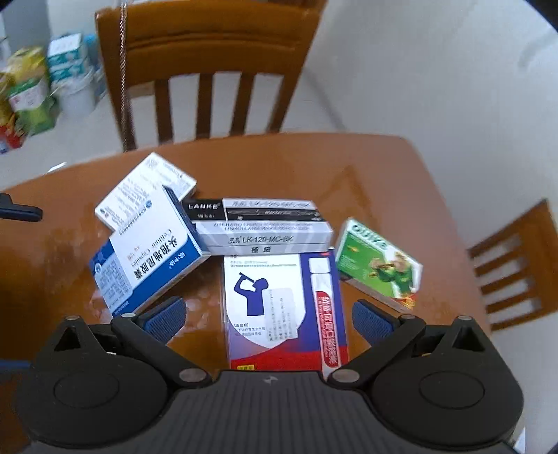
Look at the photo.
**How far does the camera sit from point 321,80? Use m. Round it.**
It's about 1.48 m away.

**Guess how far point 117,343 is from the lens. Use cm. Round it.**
8 cm or so.

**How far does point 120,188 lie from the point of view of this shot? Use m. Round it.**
Estimated at 0.24 m.

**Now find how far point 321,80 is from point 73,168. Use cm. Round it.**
Close to 166 cm.

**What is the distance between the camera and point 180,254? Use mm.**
Point 180,254 sits about 186 mm away.

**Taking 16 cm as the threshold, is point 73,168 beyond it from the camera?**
Yes.

